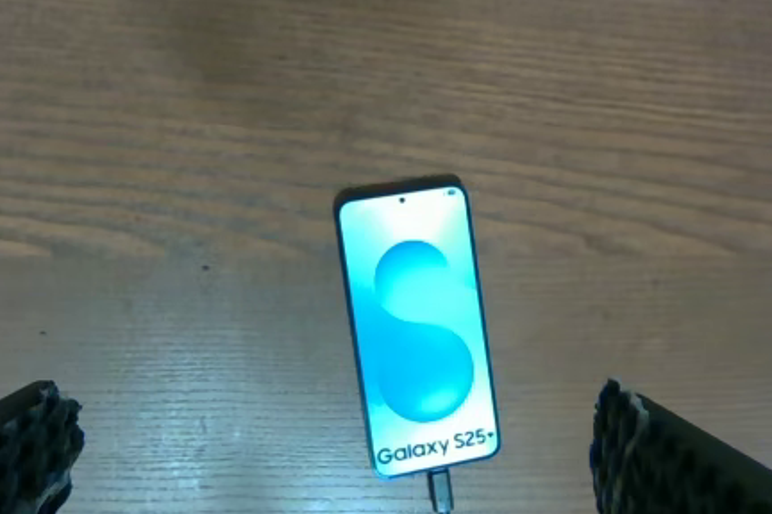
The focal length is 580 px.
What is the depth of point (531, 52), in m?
0.34
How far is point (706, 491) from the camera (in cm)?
7.3
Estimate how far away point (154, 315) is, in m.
0.31
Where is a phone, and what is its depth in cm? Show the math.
Pixel: (413, 291)
Edge pixels: (397, 183), (438, 465)
Span in the image = sqrt((438 - 397)^2 + (465 - 183)^2) = 285 px
Actual span ≈ 15.9 cm
Depth = focal length * actual span / span in the image = 580 * 15.9 / 285 = 32.4 cm
